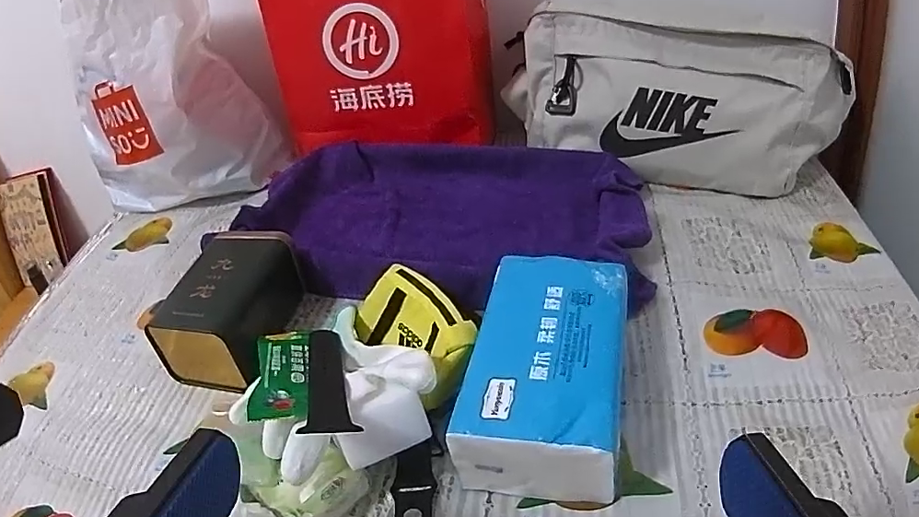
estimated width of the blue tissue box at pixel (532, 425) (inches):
3
